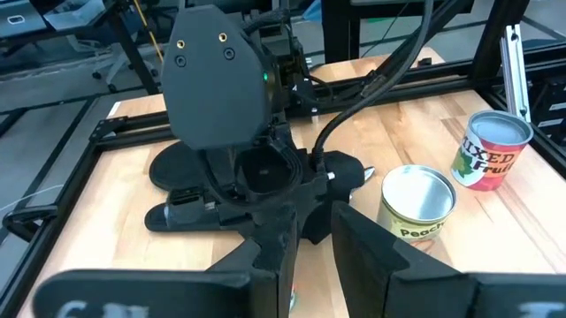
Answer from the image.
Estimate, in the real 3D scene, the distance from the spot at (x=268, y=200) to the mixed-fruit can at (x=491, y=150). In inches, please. 11.1
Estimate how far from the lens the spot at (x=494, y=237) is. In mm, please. 332
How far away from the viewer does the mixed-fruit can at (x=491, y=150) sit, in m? 0.327
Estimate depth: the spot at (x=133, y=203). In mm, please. 448
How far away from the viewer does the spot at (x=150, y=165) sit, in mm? 481
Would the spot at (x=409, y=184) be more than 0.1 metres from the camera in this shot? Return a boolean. True
